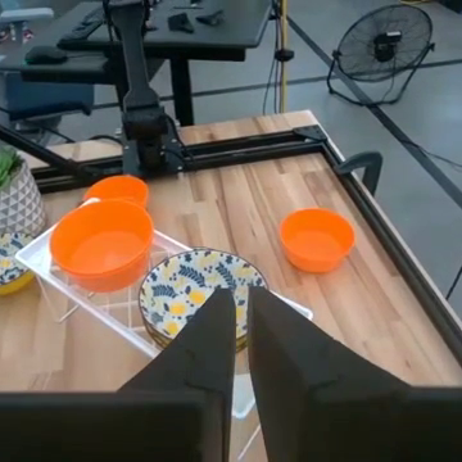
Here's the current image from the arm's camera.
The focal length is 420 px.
Along the direction of approach, how far does the plain orange mini bowl located at <104, 232> lie ahead of the tips? Roughly is fine.
Answer: 0.40 m
how much left or right till im lined up with the plain orange mini bowl located at <104, 232>
Roughly is fine.
Answer: 0.13 m to the left
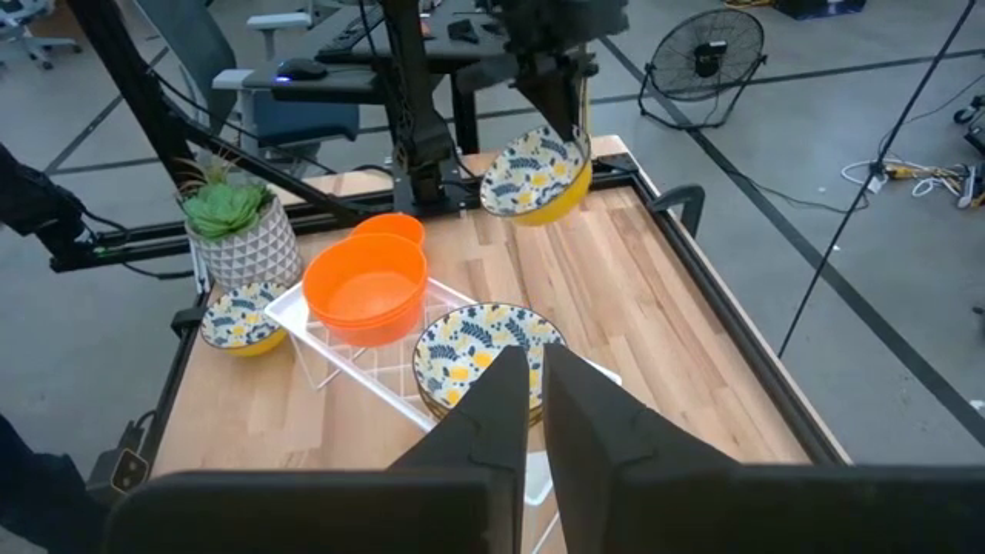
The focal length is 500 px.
Along the direction of approach, how far does the plain orange mini bowl located at <363, 285> lie ahead of the tips? Roughly is fine.
Answer: 0.39 m
how much left or right till im lined up with the plain orange mini bowl located at <363, 285>
Roughly is fine.
Answer: 0.14 m to the left
